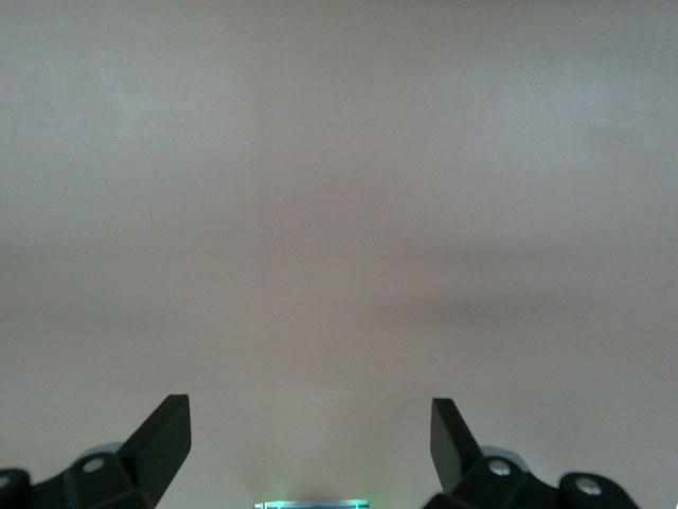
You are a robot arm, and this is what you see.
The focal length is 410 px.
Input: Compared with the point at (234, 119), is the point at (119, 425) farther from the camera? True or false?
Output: true
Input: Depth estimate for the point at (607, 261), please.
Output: 24.7 in
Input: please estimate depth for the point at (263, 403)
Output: 25.5 in
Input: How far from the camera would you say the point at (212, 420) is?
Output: 25.6 in
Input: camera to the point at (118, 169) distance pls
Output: 21.8 in
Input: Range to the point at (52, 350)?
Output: 23.9 in
